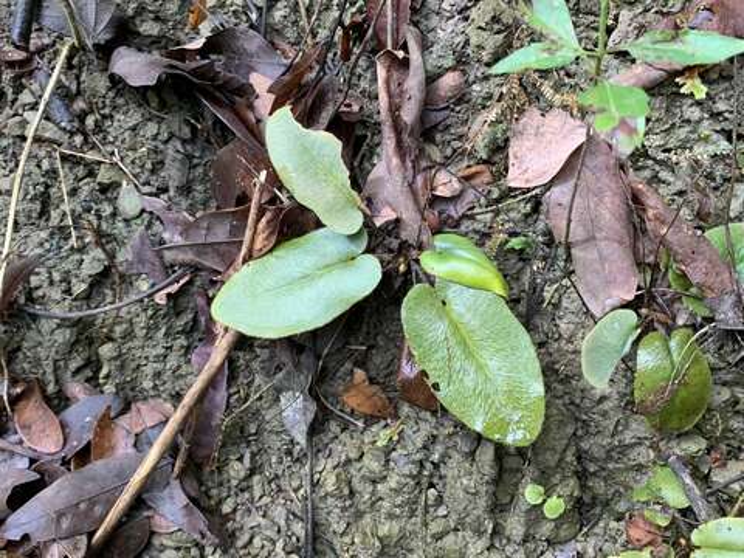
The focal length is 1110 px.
Edge to edge, the thin stick at pixel (x=110, y=306) spans 0.1 inches.
The fallen leaf fragment at pixel (x=595, y=227) is roughly 1.2 inches across.
Comparing the real dimensions of the curled dry leaf at pixel (x=400, y=143) and the green leaf at pixel (x=298, y=285), the bigger is the curled dry leaf.
At its longest, the fallen leaf fragment at pixel (x=595, y=227) measures roughly 2.6 inches.
The real-world length of the thin stick at pixel (x=110, y=306) comes to approximately 2.8 inches.
The real width of the green leaf at pixel (x=298, y=285) is roughly 1.3 inches.
